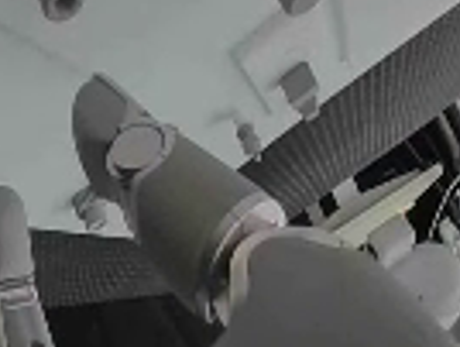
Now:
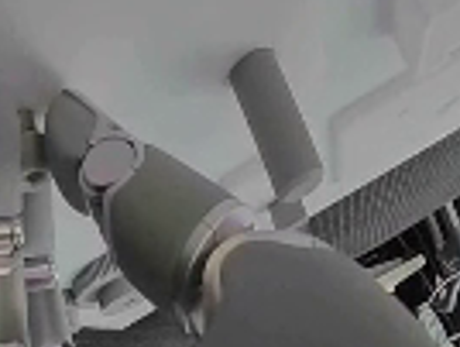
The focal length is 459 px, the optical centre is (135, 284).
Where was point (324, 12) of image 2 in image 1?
out of view
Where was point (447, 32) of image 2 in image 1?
out of view
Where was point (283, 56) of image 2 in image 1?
out of view
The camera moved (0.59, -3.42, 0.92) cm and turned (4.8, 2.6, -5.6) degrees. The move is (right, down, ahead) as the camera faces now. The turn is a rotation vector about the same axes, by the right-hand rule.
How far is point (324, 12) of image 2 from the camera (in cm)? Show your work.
In image 1: out of view, so can't triangulate
Depth ≈ 14.3 cm
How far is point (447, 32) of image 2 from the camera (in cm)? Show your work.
In image 1: out of view, so can't triangulate
Depth ≈ 14.4 cm
